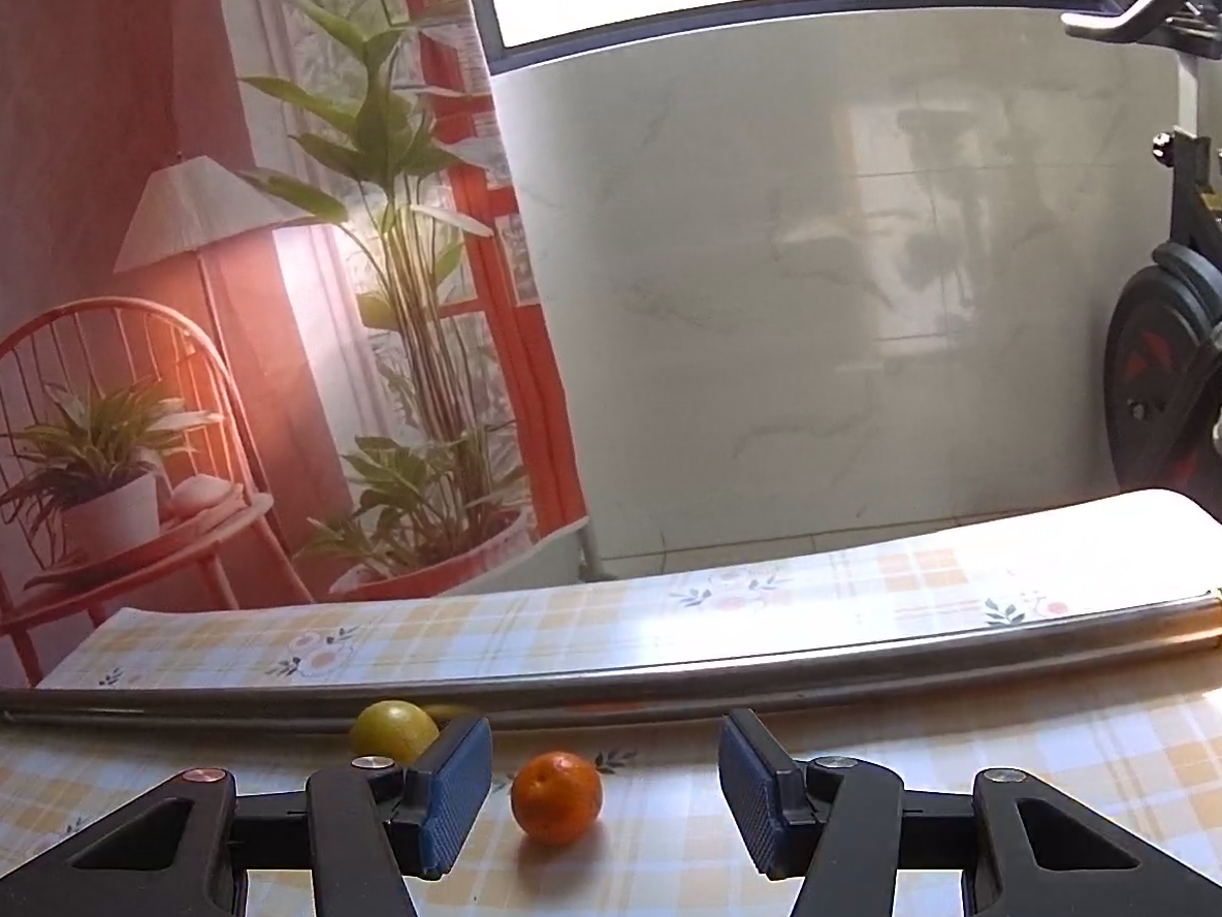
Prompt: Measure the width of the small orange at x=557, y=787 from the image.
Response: Around 37mm, I'd say.

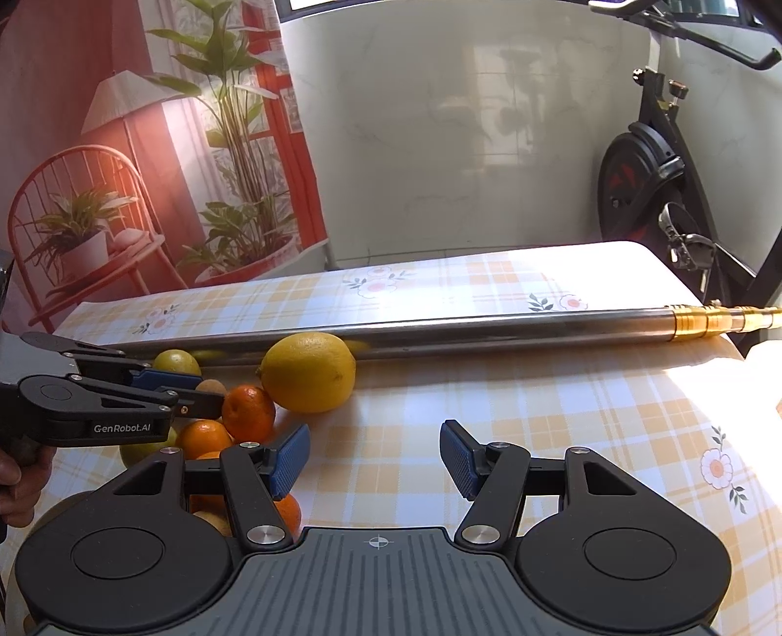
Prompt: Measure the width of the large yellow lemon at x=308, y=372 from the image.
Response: Around 65mm, I'd say.

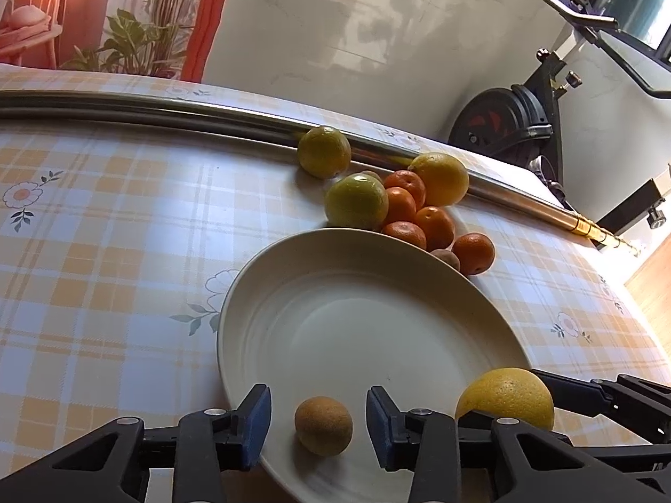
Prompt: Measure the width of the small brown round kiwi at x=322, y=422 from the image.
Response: Around 24mm, I'd say.

